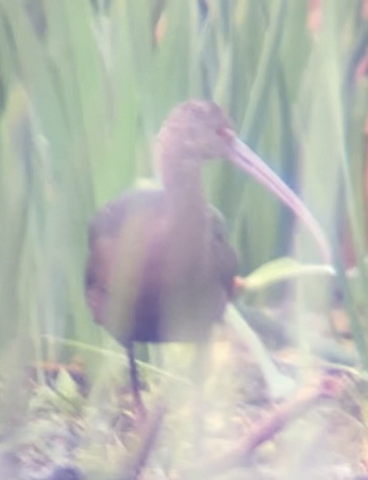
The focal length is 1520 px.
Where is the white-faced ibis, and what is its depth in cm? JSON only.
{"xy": [174, 238], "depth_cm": 129.5}
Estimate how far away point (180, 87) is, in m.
1.29
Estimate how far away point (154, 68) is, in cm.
129.1
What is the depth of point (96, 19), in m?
1.29
